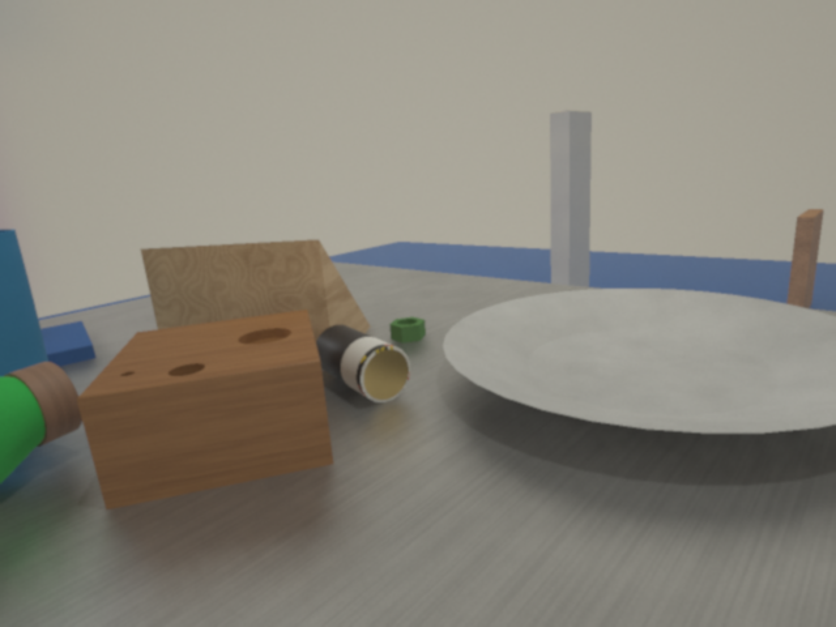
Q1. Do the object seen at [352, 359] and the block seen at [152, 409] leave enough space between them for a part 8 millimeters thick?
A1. Nope.

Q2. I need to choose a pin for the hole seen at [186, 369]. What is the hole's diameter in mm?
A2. 12 millimeters.

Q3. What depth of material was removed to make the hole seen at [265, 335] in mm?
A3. 4 millimeters.

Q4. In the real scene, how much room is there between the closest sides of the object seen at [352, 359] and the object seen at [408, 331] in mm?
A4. 39 millimeters.

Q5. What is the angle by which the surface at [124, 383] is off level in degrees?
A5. 1 deg.

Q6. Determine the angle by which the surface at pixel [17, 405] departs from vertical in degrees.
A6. 25 deg.

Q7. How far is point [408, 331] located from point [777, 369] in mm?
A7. 184 millimeters.

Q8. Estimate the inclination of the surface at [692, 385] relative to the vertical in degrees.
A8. 90 deg.

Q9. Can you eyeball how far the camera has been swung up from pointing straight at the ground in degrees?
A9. 75 deg.

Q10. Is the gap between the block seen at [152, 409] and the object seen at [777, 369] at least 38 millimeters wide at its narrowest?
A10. Yep.

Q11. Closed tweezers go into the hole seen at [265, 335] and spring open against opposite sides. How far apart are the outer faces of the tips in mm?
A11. 21 millimeters.

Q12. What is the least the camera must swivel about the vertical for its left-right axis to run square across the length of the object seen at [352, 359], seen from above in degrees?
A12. 34 deg.

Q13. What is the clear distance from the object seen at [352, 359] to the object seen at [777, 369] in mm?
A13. 17 millimeters.

